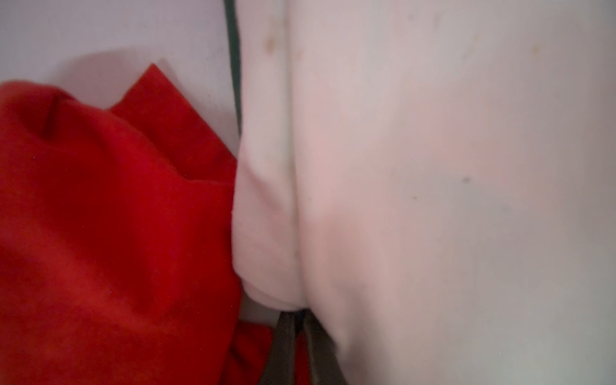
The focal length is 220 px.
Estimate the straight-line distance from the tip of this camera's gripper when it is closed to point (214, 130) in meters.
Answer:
0.086

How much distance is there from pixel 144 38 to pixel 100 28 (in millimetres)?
20

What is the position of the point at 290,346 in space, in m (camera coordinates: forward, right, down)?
(0.069, -0.002, 0.046)

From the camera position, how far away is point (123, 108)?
0.097m

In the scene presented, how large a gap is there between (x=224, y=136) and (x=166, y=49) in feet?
0.157

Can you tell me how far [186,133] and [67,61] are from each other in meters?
0.062

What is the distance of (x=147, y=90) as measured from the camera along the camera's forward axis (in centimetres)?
10.0

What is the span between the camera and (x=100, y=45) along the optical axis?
0.329 ft

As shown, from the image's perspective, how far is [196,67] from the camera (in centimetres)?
10.3

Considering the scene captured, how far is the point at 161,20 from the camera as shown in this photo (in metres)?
0.103

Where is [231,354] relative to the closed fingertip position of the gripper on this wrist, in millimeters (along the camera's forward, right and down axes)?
(-1, -27, 15)

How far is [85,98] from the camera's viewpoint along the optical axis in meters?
0.098

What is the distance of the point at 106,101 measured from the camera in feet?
0.323

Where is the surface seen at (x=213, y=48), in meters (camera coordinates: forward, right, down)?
(0.104, -0.039, -0.064)

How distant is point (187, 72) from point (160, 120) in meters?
0.025

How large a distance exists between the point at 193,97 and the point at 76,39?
2.30 inches

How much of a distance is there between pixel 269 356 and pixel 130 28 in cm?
14.3

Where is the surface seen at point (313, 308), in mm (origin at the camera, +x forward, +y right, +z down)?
(81, 7, 41)

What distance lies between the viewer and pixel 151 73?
0.330ft

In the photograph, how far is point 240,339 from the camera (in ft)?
0.312
